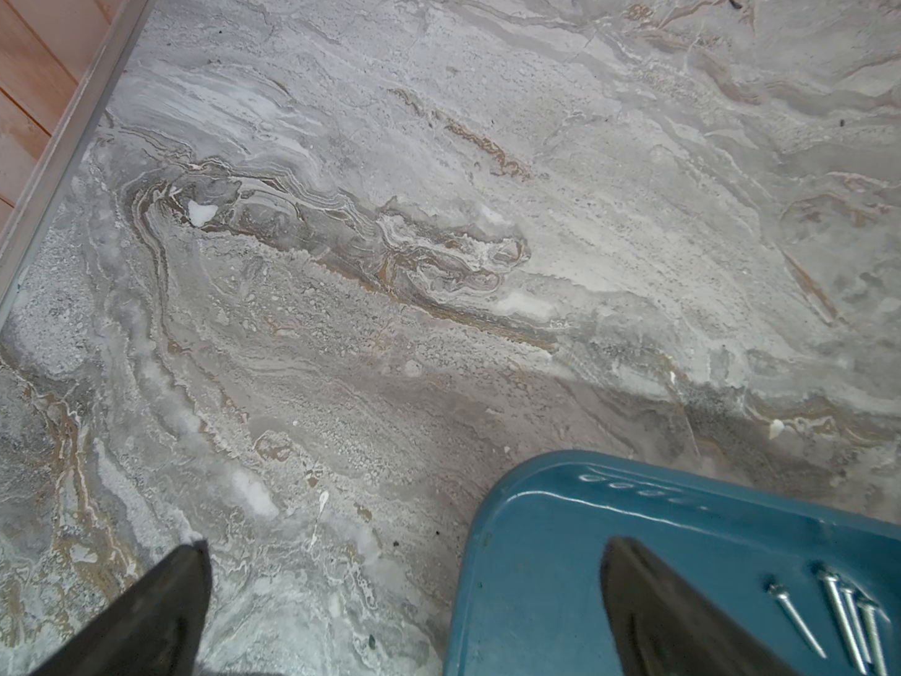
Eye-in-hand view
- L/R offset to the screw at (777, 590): Right: 7.6 inches.
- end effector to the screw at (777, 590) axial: 2.8 inches.
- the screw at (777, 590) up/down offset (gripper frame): Down: 5.1 inches.
